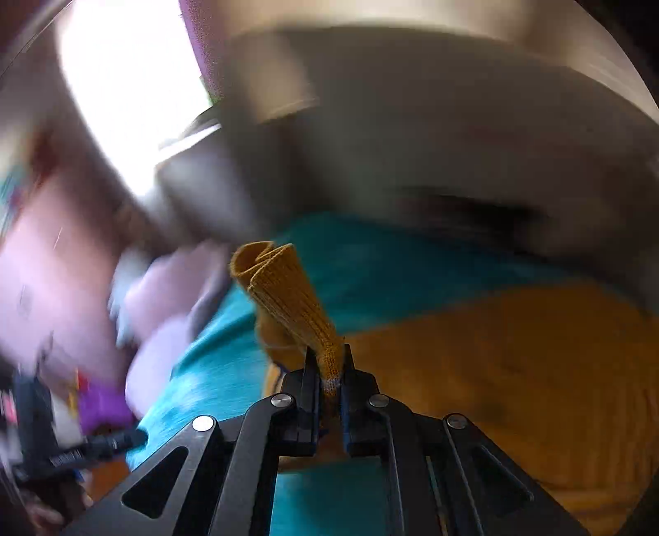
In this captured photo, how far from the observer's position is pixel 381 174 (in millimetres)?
239

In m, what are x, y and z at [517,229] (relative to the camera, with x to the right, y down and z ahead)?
(0.176, -0.049, 0.182)

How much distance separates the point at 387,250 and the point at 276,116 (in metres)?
0.22

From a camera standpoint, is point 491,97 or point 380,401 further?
point 491,97

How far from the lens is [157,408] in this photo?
21.3 cm

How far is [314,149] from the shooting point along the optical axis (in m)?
0.27

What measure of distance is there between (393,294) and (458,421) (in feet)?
0.65

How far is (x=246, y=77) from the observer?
0.23m

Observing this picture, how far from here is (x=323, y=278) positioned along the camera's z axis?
0.29 m

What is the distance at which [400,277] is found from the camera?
269 mm

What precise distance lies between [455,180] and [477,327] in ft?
0.43

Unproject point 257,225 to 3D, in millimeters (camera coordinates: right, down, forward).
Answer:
(-112, -95, 402)

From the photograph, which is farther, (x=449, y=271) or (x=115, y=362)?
(x=115, y=362)

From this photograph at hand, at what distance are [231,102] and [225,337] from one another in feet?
0.97

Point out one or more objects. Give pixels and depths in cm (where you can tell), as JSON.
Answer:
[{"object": "mustard-yellow knitted garment", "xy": [288, 287]}, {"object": "teal cloth", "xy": [223, 372], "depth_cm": 23.1}]

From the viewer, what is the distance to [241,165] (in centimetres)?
32.7

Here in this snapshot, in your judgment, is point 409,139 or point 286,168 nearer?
point 409,139

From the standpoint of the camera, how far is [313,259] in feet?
1.04
